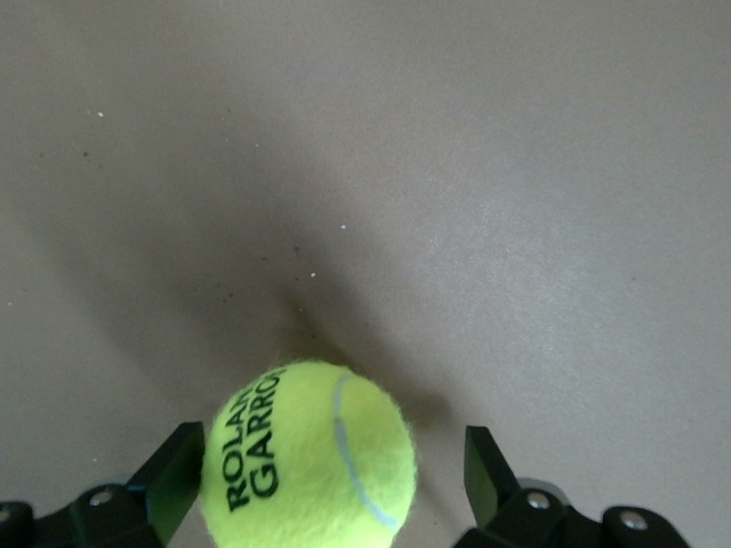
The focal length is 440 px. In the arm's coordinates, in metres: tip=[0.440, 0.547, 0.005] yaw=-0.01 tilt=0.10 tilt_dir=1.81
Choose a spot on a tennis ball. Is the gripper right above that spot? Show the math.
Tennis ball: at (310, 454)
Where the gripper would land: (339, 436)
Gap right in the picture ≈ -0.003 m
Gap up in the picture ≈ 0.017 m, ignoring height (the point only appears below the landing spot because of the viewpoint)
Picture right, in the arm's axes = (cos(yaw), sin(yaw)) = (cos(-0.01), sin(-0.01)) = (1.000, -0.010)
Picture up, in the arm's axes = (-sin(yaw), cos(yaw)) = (0.010, 1.000)
Move = gap right × picture right + gap up × picture up = -0.003 × (1.000, -0.010) + 0.017 × (0.010, 1.000) = (-0.003, 0.017) m
Target = tip + move = (0.440, 0.547) + (-0.003, 0.017) = (0.437, 0.564) m
Length of the move = √((-0.003)² + 0.017²) = 0.017 m
Lined up (within 0.02 m)? 0.017 < 0.02, so yes
